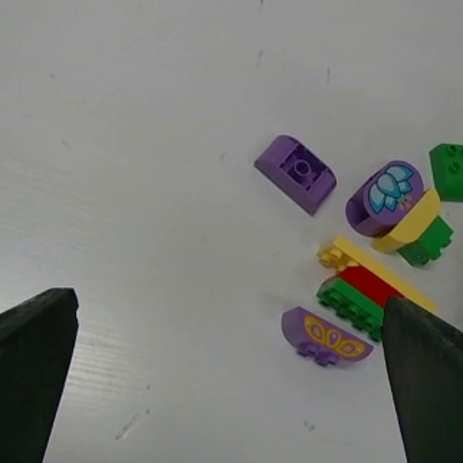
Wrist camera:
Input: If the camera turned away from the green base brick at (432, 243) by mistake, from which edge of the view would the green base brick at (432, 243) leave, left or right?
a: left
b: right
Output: b
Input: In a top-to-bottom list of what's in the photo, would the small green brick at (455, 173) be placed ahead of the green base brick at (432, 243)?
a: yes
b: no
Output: a
